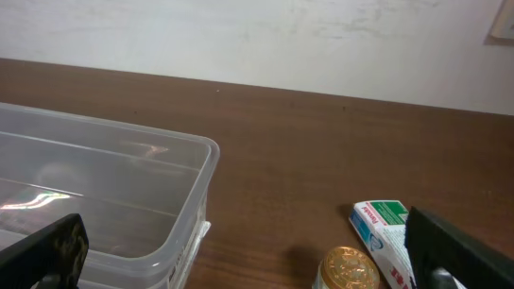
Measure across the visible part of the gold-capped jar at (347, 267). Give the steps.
Real size ≈ 4.2 cm
Opposite edges: (318, 267), (376, 267)
Apparent size = 376 − 318 = 58 px
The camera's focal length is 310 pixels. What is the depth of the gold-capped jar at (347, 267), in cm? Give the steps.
Depth = focal length × real size / apparent size = 310 × 4.2 / 58 = 22.4 cm
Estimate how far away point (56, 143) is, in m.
0.309
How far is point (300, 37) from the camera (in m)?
0.580
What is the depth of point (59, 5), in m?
0.617
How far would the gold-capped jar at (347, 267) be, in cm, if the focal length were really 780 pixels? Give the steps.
Depth = focal length × real size / apparent size = 780 × 4.2 / 58 = 56.5 cm
